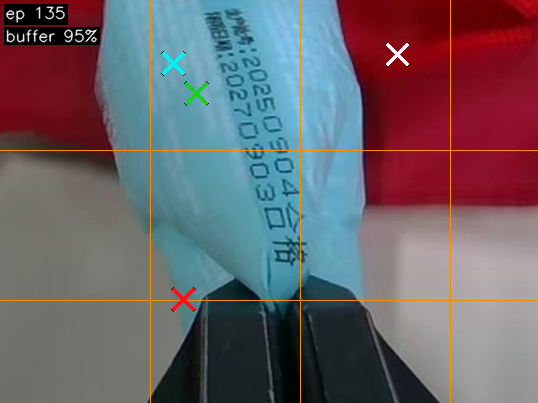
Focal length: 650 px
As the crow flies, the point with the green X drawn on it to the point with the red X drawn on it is 3.2 centimeters.
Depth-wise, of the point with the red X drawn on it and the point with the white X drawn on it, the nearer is the point with the red X drawn on it.
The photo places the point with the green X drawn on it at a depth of 10.3 centimeters.
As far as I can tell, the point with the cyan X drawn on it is 10.6 centimeters from the camera.
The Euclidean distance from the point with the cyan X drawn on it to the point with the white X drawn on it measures 6.7 centimeters.
